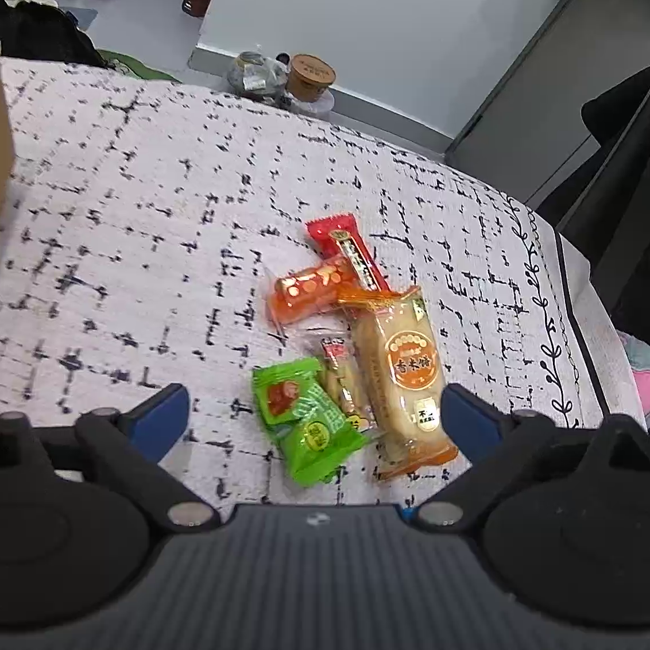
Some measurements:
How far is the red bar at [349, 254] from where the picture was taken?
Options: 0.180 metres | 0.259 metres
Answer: 0.259 metres
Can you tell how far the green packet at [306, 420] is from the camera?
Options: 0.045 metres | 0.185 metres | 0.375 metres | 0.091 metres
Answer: 0.185 metres
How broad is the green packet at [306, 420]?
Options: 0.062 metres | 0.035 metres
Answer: 0.035 metres
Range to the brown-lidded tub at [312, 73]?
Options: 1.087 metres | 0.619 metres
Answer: 1.087 metres
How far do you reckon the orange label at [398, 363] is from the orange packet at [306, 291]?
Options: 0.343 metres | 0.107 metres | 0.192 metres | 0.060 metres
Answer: 0.060 metres
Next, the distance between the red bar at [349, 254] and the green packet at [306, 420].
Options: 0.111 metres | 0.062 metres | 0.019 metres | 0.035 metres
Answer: 0.111 metres
